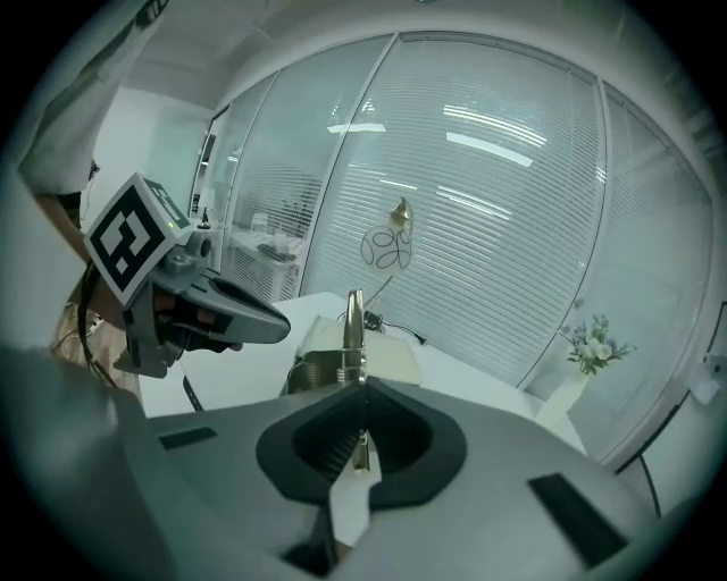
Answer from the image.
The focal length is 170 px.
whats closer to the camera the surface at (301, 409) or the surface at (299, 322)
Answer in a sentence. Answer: The surface at (301, 409) sits closer.
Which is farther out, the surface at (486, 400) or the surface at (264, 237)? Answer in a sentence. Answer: It would be the surface at (264, 237).
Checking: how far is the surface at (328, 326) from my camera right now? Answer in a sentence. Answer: It's 380 millimeters away.
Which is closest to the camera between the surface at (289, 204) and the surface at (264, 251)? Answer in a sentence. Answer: The closer one is the surface at (289, 204).
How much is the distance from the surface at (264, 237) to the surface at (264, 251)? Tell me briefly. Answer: 90 millimeters
